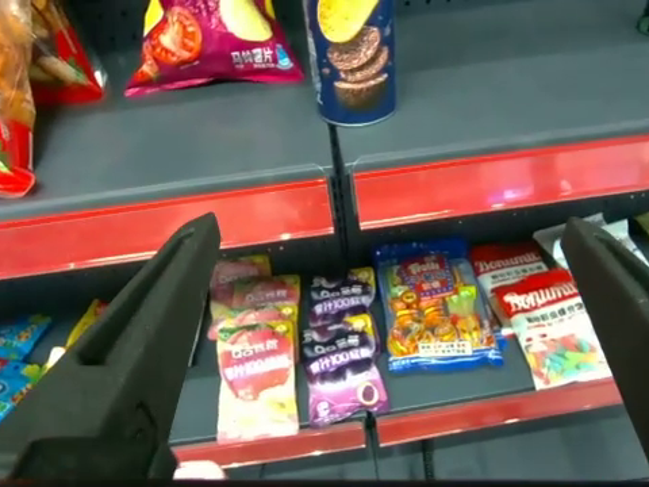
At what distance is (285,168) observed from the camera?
1.001 feet

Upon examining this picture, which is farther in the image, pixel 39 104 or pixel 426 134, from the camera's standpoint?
pixel 39 104

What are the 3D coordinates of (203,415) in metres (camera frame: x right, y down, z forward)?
(-0.166, 0.242, 0.626)

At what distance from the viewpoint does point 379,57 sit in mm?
311

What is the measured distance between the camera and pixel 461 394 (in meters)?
0.582

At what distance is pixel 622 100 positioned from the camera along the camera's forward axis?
31.7cm

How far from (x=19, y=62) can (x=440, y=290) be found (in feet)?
1.839

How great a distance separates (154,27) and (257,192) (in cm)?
21.5

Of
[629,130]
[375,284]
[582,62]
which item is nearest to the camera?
[629,130]

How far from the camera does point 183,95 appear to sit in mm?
428

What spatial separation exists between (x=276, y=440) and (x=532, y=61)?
1.760 feet

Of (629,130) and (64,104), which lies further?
(64,104)

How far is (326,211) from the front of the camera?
1.004 ft

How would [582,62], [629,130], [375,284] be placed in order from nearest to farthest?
1. [629,130]
2. [582,62]
3. [375,284]

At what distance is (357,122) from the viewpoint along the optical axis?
0.338m

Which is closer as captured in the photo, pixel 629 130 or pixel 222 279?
pixel 629 130

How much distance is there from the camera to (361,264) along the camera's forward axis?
77.2 cm

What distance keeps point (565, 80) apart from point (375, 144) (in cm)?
18.4

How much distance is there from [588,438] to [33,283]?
1.118m

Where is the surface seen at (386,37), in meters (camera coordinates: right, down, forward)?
(0.044, -0.144, 0.305)

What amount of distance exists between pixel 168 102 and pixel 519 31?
1.181 ft

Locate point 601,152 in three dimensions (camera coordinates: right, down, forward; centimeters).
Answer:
(19.4, -6.4, 28.9)

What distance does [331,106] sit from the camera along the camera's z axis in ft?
1.114
